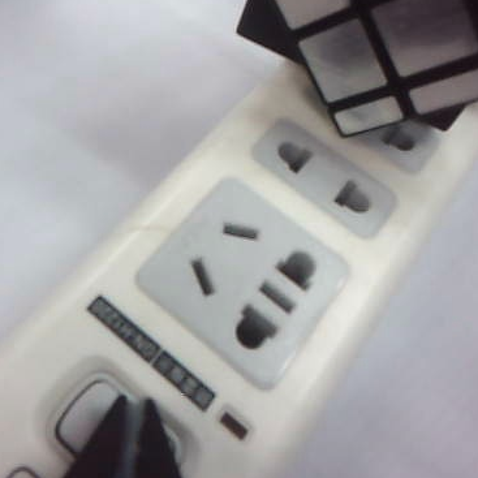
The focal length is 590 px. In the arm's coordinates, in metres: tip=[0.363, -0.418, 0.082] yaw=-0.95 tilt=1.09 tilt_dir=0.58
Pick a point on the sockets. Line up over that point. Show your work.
Sockets: pixel (245, 280)
Going straight down, the gripper lands at: (128, 454)
Error right in the image: about 0.022 m
Error up in the image: about 0.029 m
Image right, in the arm's axes = (cos(yaw), sin(yaw)) = (cos(-0.95), sin(-0.95)) = (0.582, -0.813)
Image up, in the arm's axes = (-sin(yaw), cos(yaw)) = (0.813, 0.582)
Move = error right * image right + error up * image up = 0.022 * (0.582, -0.813) + 0.029 * (0.813, 0.582) = (0.036, -0.001) m
Target = tip + move = (0.363, -0.418) + (0.036, -0.001) = (0.399, -0.419) m
Distance to move = sqrt(0.036^2 + (-0.001)^2) = 0.036 m
Lined up to begin with (within 0.02 m)? 0.036 >= 0.02, so no
